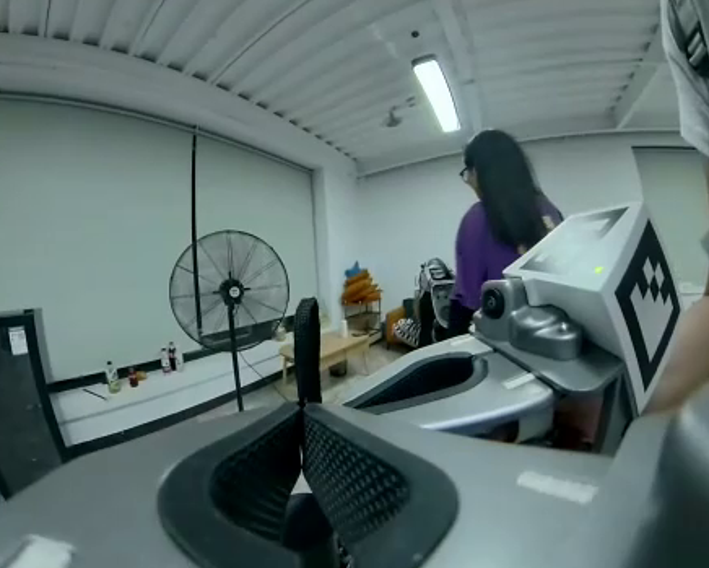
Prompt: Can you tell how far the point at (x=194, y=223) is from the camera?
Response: approx. 1.77 meters

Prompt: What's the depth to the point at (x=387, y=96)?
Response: approx. 2.25 meters

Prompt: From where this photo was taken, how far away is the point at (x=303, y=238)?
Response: approx. 3.05 meters

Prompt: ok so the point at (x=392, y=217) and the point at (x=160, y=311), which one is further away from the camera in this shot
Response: the point at (x=392, y=217)

